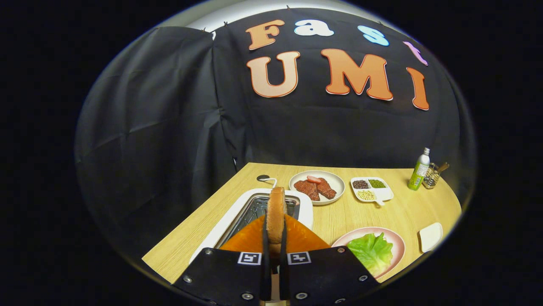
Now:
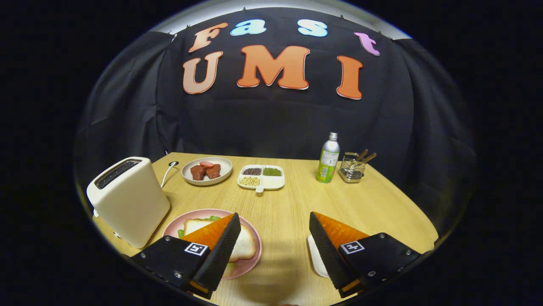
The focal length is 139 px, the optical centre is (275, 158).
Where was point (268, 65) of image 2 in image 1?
[354, 72]
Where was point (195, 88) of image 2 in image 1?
[271, 91]
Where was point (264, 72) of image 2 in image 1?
[353, 80]
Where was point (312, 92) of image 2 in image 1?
[393, 103]
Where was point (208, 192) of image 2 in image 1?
[332, 211]
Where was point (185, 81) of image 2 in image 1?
[255, 83]
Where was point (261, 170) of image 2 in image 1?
[367, 182]
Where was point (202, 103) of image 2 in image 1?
[283, 108]
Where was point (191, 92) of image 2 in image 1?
[267, 95]
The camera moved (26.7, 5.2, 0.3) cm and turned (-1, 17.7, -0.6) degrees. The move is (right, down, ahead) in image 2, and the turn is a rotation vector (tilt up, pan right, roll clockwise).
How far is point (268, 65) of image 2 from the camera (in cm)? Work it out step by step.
Match in image 1: (354, 72)
Lens distortion: too large to triangulate
Estimated depth ≈ 56.5 cm
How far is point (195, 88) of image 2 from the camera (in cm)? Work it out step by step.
Match in image 1: (271, 91)
Lens distortion: too large to triangulate
Estimated depth ≈ 64.1 cm
